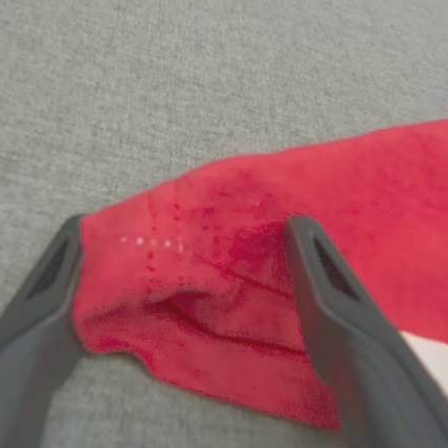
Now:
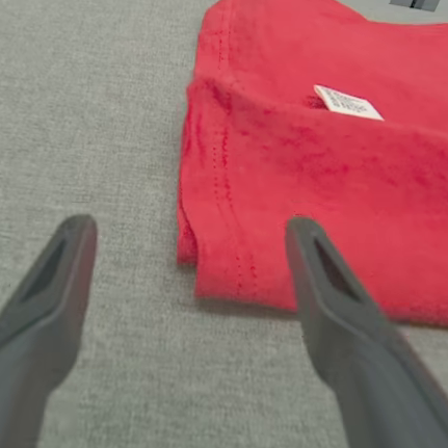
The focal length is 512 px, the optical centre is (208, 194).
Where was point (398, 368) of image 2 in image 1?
on the gripper
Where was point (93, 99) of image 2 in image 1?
out of view
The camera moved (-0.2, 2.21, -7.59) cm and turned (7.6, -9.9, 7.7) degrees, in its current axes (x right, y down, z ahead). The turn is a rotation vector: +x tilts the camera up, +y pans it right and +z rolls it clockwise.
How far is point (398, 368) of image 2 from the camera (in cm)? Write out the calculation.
Match in image 1: it moves with the camera, so can't triangulate
Depth by eye ≈ 7.0 cm
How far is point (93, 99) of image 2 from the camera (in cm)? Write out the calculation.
Match in image 1: out of view, so can't triangulate
Depth by eye ≈ 22.6 cm
